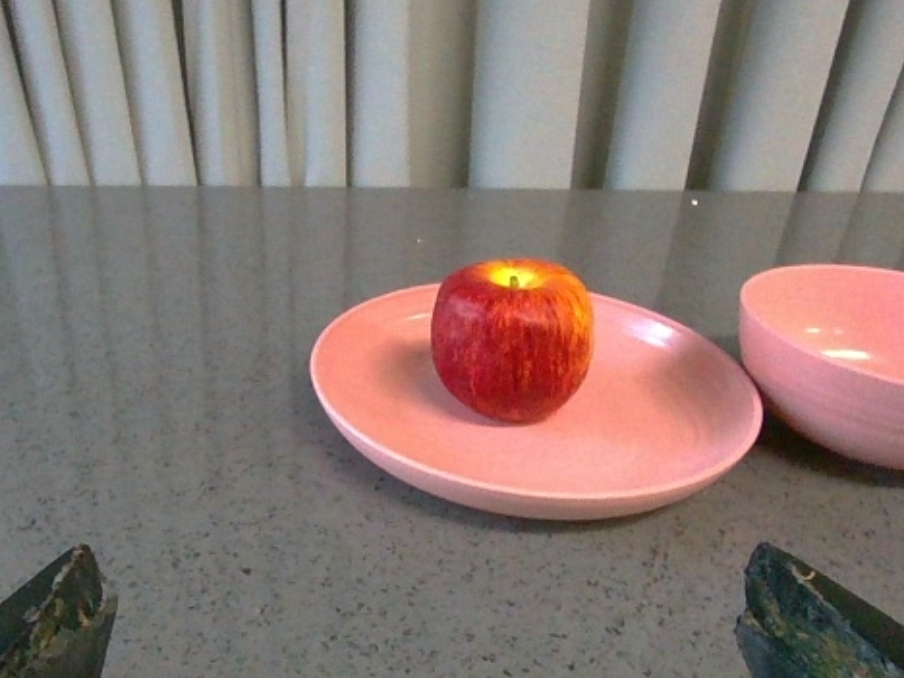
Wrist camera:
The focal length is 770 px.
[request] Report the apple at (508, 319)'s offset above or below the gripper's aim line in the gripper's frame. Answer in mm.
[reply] For the arm to point straight at the apple at (508, 319), its up/down shift in the gripper's frame is 60 mm down.
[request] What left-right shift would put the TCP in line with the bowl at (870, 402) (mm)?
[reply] I'd say 190 mm to the right.
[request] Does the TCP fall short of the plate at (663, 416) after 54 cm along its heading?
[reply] no
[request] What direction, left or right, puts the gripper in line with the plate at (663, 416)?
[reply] Right!
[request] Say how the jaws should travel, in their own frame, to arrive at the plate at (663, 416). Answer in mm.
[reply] It's 139 mm to the right, 115 mm down and 221 mm forward in the gripper's frame.
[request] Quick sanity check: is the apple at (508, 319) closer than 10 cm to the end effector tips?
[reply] no
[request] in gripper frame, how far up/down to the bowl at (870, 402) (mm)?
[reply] In gripper coordinates, the vertical correction needed to align with the bowl at (870, 402) is 76 mm down.
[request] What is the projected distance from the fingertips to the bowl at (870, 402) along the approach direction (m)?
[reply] 0.168 m along the approach axis.
